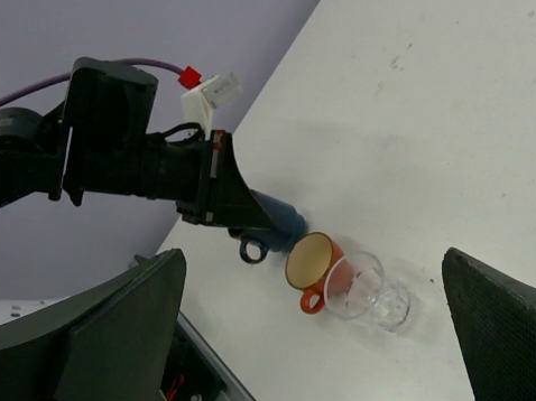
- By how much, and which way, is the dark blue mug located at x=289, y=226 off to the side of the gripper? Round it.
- Looks like 3 centimeters to the left.
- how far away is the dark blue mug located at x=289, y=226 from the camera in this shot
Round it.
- It's 54 centimeters away.
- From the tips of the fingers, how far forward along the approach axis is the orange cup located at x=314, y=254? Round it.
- That'd be 16 centimeters.
